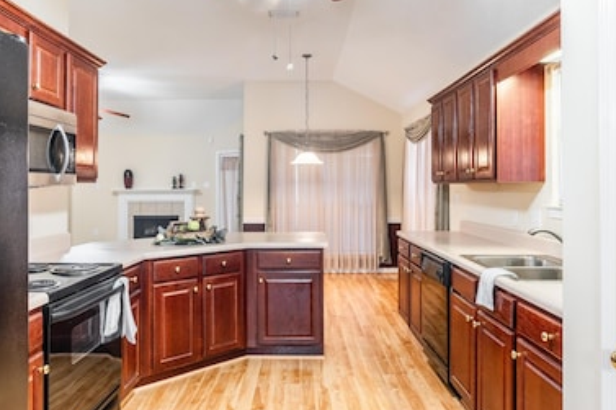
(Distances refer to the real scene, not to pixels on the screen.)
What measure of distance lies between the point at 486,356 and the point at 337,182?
5.18 meters

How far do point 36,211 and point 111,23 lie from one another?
2.42 m

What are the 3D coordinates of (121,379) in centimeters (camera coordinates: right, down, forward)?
(-107, 101, 269)

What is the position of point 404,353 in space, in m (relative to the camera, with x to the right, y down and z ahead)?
(0.77, 1.19, 3.74)

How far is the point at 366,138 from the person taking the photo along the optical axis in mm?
7354

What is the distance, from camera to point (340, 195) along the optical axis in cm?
739

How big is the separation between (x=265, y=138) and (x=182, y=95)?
178 centimetres

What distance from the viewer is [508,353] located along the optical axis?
2092 millimetres

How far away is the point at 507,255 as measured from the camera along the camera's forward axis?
3.03 m

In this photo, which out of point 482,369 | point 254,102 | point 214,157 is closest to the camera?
point 482,369

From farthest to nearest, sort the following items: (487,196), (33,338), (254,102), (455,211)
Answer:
(254,102), (455,211), (487,196), (33,338)

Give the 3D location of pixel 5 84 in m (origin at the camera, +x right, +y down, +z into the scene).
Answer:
(-0.72, -0.29, 1.11)

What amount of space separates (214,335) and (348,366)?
1014 mm

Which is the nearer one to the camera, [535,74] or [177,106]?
[535,74]

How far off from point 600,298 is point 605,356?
15 cm

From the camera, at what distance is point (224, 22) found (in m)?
4.66

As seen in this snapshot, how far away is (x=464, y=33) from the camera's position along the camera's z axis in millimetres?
3779

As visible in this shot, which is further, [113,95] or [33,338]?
[113,95]

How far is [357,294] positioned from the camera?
5900 millimetres

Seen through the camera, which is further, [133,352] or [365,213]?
[365,213]

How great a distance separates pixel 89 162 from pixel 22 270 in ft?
6.48

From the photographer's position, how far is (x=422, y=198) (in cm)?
650

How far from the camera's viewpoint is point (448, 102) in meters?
4.16
